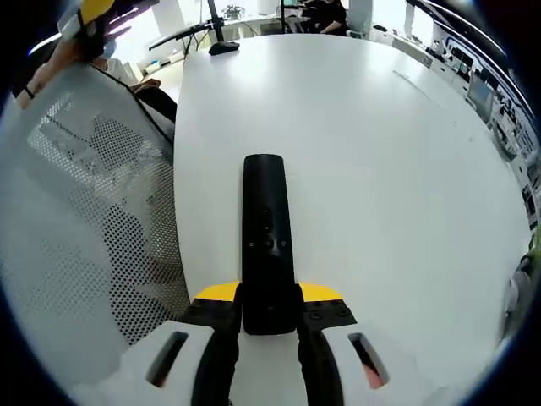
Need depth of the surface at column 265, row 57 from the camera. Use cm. Somewhere near 33.5 cm.
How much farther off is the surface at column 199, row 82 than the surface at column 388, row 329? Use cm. Looks like 19.6 cm.
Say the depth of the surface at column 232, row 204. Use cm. 15.8 cm.
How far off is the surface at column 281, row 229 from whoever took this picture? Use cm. It's 12.6 cm away.
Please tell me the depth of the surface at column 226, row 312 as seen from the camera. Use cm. It's 7.2 cm away.
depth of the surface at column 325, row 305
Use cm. 7.5 cm from the camera.
